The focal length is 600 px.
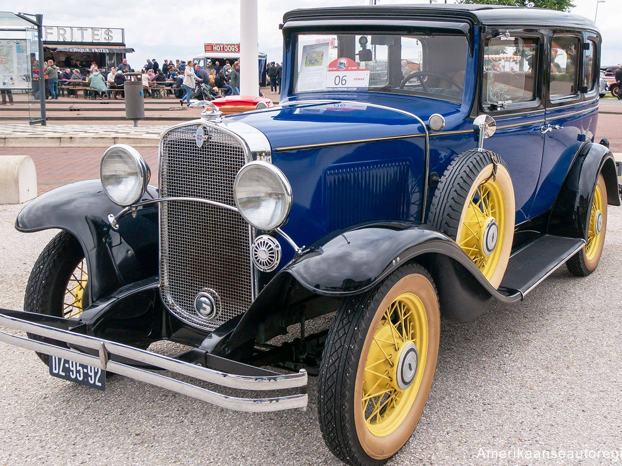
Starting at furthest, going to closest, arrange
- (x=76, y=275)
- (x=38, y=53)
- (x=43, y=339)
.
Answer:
(x=38, y=53) → (x=76, y=275) → (x=43, y=339)

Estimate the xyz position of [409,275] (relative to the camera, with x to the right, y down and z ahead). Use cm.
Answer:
(39, 17, 235)

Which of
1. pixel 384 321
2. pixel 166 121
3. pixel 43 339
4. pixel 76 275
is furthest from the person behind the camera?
pixel 166 121

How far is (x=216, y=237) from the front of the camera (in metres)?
2.62

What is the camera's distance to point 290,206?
225 centimetres

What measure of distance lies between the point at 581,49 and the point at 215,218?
3277 millimetres

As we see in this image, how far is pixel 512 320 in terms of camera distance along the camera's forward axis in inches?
151

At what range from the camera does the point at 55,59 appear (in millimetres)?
37139

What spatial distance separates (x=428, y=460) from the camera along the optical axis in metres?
2.40

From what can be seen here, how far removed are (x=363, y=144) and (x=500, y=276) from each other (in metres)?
1.11

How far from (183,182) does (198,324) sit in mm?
654

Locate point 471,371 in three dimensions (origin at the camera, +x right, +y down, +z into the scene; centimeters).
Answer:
(85, 73, 313)

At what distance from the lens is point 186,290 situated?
109 inches

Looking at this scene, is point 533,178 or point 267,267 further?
point 533,178

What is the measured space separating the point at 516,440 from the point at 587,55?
129 inches

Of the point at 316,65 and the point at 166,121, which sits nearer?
the point at 316,65

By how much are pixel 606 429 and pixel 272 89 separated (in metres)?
23.2

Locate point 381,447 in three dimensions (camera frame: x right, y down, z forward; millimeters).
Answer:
(271, 824, 2291)

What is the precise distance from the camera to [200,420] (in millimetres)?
2717

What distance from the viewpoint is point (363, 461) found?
2216 millimetres

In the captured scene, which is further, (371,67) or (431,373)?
(371,67)

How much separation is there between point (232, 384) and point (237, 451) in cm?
55

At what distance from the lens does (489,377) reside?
10.1 feet
